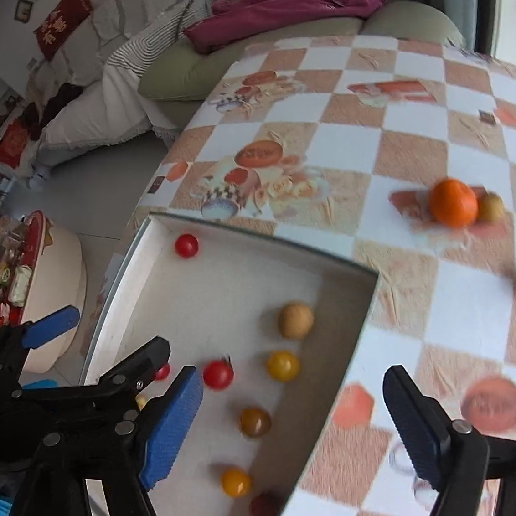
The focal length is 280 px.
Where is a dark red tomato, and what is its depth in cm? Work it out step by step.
Location: (219, 371)
Edges: (213, 360), (223, 389)
Size in pixels = √((223 - 213)² + (389 - 360)²) = 31 px
Physical size ≈ 2.1 cm
Depth = focal length · physical size / size in pixels = 280 · 2.1 / 31 = 19.0 cm
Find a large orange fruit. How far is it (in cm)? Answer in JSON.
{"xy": [454, 204], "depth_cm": 16.5}
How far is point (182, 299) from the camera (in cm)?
22.6
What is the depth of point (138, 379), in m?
0.122
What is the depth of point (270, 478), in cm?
16.8
